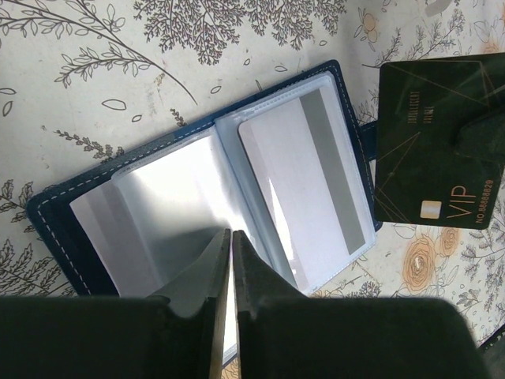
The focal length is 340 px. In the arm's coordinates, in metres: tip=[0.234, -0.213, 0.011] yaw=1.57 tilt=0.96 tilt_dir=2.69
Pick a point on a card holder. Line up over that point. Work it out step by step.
Card holder: at (54, 221)
Spot straight below the gripper: (225, 234)
Gap right in the picture ~ -0.069 m
Gap up in the picture ~ 0.011 m
Picture right, in the arm's axes = (cos(yaw), sin(yaw)) = (cos(1.57), sin(1.57)) = (0.001, 1.000)
Picture up, in the arm's axes = (-sin(yaw), cos(yaw)) = (-1.000, 0.001)
Move = gap right * picture right + gap up * picture up = -0.069 * (0.001, 1.000) + 0.011 * (-1.000, 0.001) = (-0.011, -0.069) m
Target = tip + move = (0.234, -0.213) + (-0.011, -0.069) = (0.223, -0.282) m
Distance to move = sqrt((-0.011)**2 + (-0.069)**2) = 0.070 m
Lined up to begin with (within 0.02 m)? 0.070 >= 0.02, so no
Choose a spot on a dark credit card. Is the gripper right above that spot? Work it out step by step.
Dark credit card: at (438, 185)
Spot straight below the gripper: (225, 234)
Gap right in the picture ~ 0.092 m
Gap up in the picture ~ 0.021 m
Picture right, in the arm's axes = (cos(yaw), sin(yaw)) = (cos(1.57), sin(1.57)) = (0.001, 1.000)
Picture up, in the arm's axes = (-sin(yaw), cos(yaw)) = (-1.000, 0.001)
Move = gap right * picture right + gap up * picture up = 0.092 * (0.001, 1.000) + 0.021 * (-1.000, 0.001) = (-0.021, 0.092) m
Target = tip + move = (0.234, -0.213) + (-0.021, 0.092) = (0.213, -0.121) m
Distance to move = sqrt((-0.021)**2 + 0.092**2) = 0.094 m
Lined up (within 0.02 m)? 0.094 >= 0.02, so no
